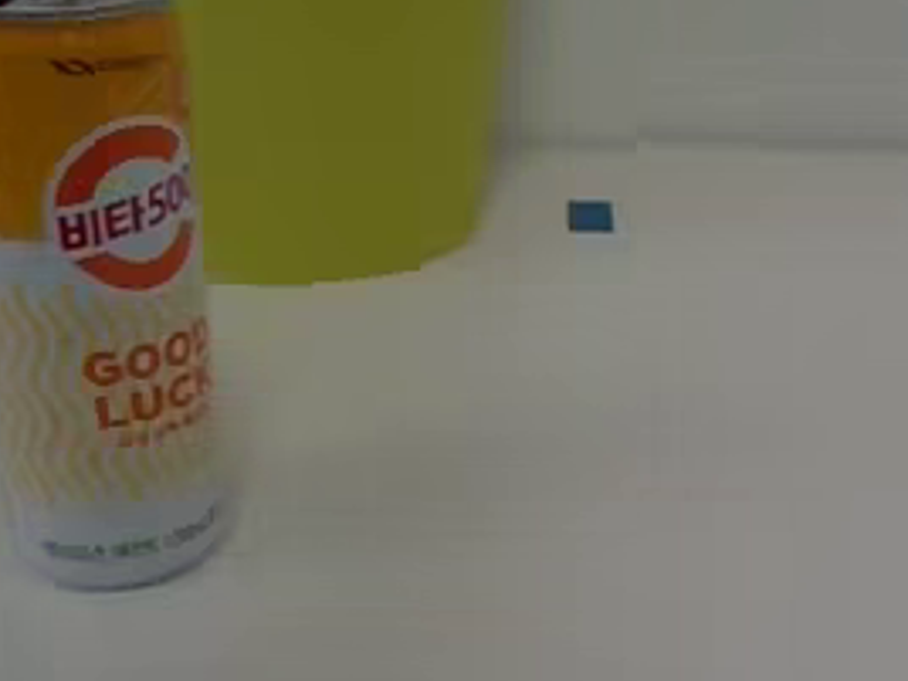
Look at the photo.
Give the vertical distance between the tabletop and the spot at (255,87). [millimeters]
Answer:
~71 millimetres.
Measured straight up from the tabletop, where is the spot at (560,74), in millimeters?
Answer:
~33 millimetres.
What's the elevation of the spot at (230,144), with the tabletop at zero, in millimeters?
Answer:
~52 millimetres.
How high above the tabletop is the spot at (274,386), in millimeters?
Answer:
~0 millimetres.
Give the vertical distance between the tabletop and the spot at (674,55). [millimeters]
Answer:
~44 millimetres.
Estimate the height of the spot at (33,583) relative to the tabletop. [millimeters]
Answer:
~0 millimetres.
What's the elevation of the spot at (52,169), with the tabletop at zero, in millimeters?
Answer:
~101 millimetres.
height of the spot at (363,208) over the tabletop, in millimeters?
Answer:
~26 millimetres.
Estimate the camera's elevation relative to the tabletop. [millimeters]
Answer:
~182 millimetres.
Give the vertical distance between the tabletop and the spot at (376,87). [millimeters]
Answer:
~69 millimetres.
